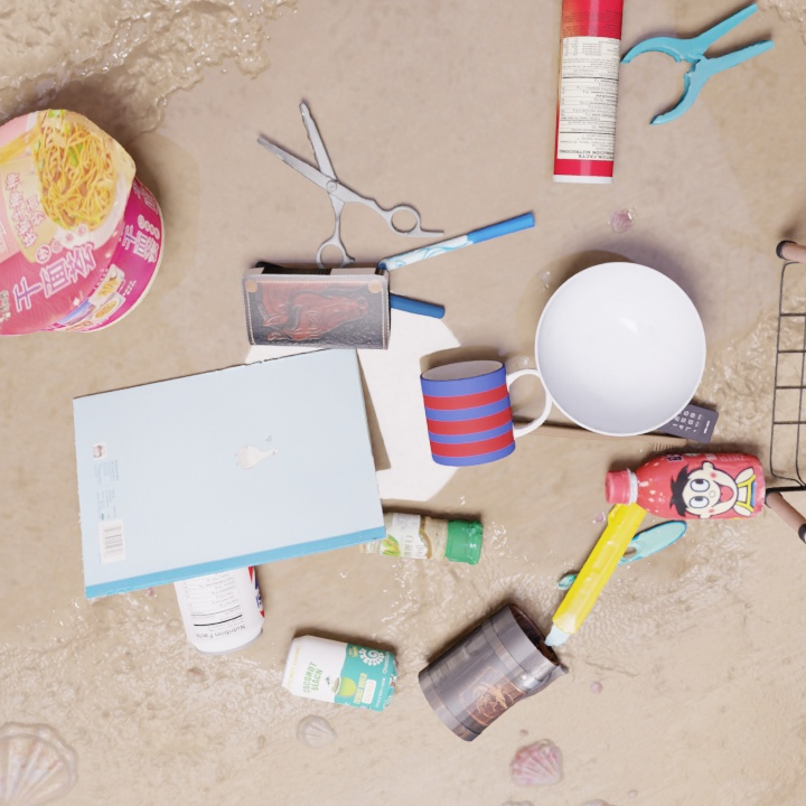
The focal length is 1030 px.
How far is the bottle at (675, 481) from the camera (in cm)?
93.2
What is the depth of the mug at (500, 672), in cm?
96.4
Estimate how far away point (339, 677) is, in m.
0.926
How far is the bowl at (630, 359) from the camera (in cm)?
88.4
